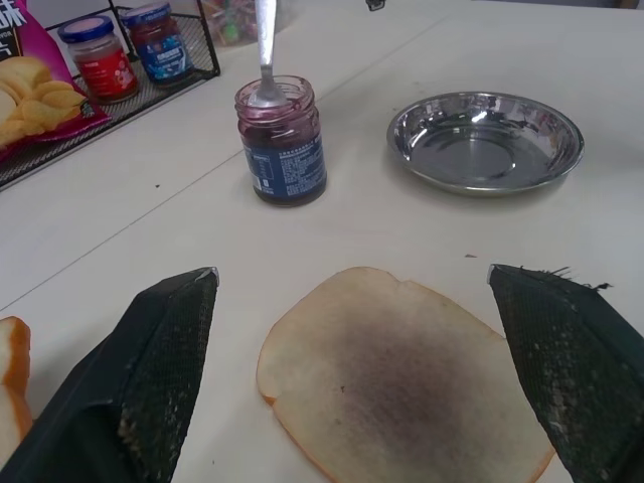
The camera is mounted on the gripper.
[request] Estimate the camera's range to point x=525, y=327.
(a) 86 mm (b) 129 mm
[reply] (a)
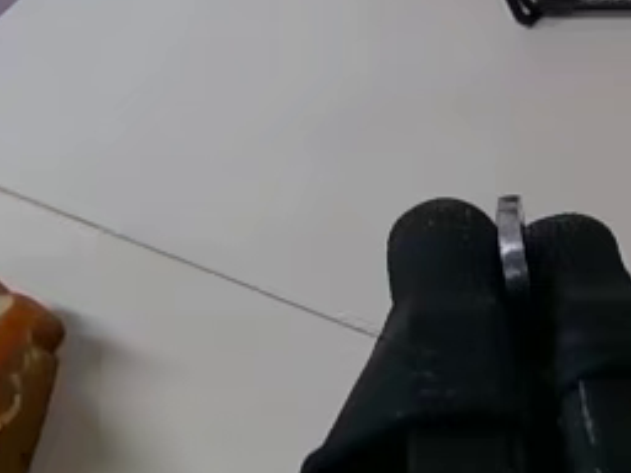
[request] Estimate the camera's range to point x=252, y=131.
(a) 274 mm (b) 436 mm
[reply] (b)
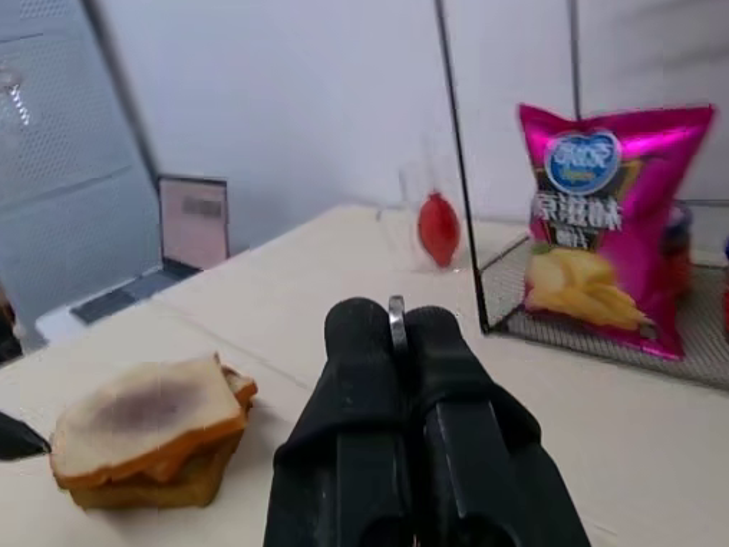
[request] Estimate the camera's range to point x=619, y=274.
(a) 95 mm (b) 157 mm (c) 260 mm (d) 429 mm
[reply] (d)
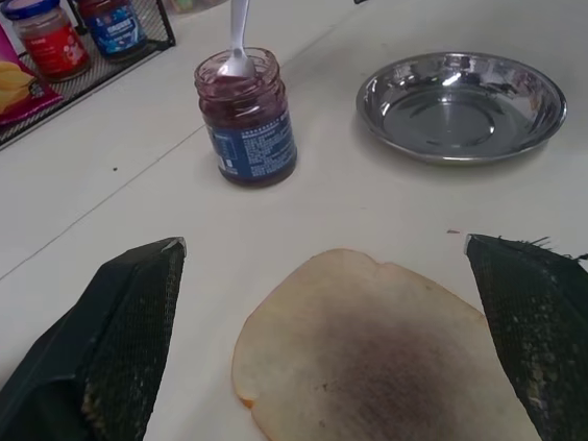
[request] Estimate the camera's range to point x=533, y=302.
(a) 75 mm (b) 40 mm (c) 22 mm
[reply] (a)
